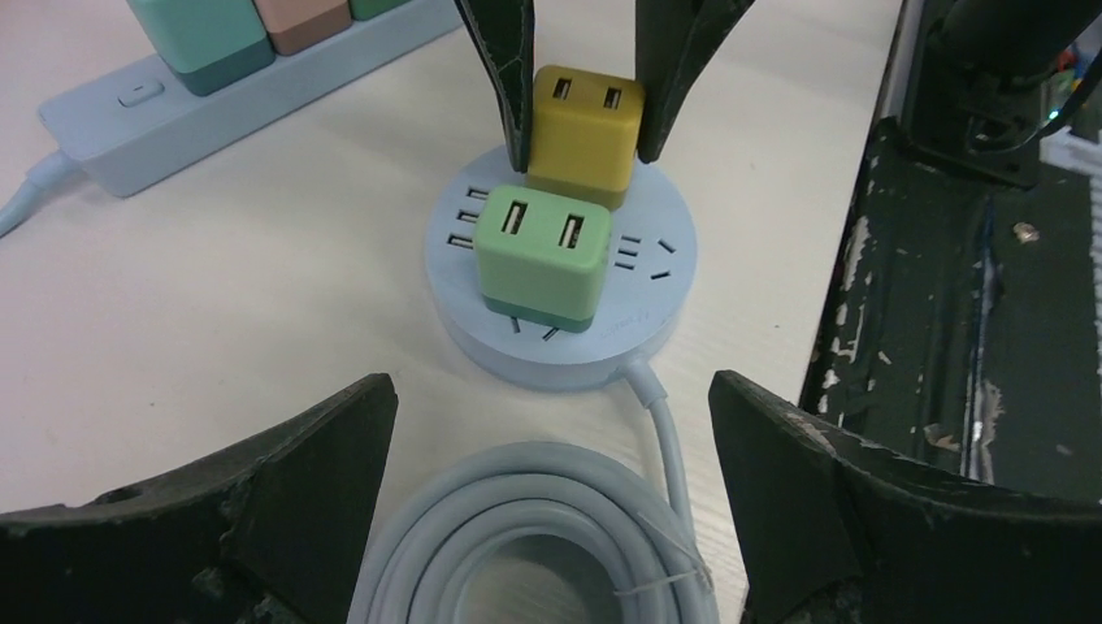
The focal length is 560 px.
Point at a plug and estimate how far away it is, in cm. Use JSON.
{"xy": [541, 230], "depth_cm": 16.8}
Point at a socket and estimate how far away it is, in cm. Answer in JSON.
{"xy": [545, 358], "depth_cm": 19.9}
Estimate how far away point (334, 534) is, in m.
0.108
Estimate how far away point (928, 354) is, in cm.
24.3
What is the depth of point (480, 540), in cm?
17.4
